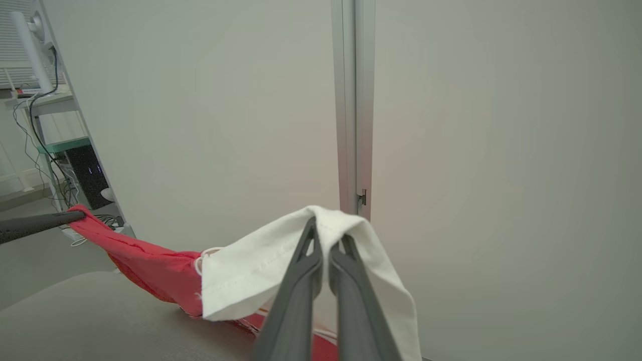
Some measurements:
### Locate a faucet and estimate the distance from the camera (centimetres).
Not visible

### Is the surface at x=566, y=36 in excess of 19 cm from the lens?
Yep

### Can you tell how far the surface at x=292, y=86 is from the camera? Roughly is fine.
45 cm

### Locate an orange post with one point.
Orange post not found

